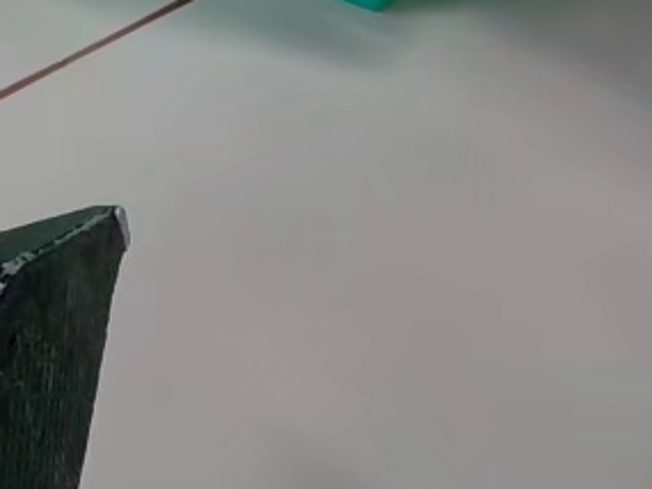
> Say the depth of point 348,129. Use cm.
20.7 centimeters
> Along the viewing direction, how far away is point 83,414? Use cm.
9.1 centimeters
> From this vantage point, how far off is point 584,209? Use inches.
7.6 inches
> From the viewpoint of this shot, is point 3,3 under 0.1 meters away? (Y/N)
N
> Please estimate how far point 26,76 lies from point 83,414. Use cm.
14.5 centimeters
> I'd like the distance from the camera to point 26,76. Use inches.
8.5 inches
